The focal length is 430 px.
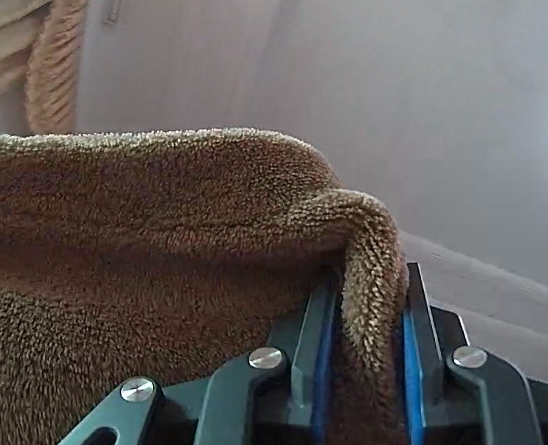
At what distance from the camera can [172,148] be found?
112mm

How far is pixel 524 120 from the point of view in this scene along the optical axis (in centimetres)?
155.7

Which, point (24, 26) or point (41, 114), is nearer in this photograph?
point (24, 26)

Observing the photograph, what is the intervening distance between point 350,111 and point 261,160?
5.655ft

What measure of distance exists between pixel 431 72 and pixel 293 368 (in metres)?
1.710

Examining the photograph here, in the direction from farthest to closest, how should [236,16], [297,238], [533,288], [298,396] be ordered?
[533,288], [236,16], [297,238], [298,396]

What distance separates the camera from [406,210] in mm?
1974

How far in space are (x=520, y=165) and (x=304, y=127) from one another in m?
0.996

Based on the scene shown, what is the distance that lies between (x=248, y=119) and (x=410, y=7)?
0.849 m

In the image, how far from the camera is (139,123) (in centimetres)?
198.9

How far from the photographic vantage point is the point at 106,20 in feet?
5.508

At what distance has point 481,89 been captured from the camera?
1.530 meters

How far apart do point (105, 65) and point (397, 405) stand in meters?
2.077

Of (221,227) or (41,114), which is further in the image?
(41,114)

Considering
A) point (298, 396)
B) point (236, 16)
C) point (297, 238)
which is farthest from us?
point (236, 16)

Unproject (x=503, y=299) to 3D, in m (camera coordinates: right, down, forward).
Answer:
(1.272, 0.477, 2.165)

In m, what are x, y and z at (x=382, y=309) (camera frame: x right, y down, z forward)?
(0.024, 0.020, 0.094)

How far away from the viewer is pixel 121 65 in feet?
5.953

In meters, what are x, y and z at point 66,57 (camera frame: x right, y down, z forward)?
(-0.912, -0.641, 1.568)

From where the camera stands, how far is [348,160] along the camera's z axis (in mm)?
1893

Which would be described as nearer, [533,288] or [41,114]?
[41,114]

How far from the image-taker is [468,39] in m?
1.425

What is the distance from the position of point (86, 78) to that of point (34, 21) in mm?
537
